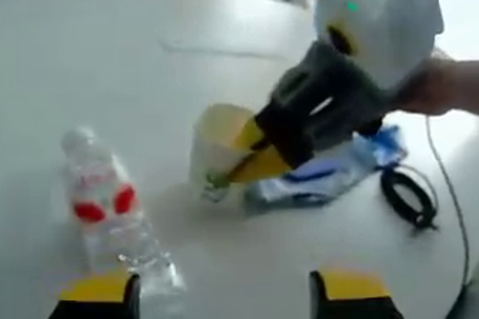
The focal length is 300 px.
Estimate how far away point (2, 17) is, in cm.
47.0
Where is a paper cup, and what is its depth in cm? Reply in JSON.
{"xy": [213, 152], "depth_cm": 23.6}
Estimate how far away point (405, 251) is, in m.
0.306
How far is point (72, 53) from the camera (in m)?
0.428
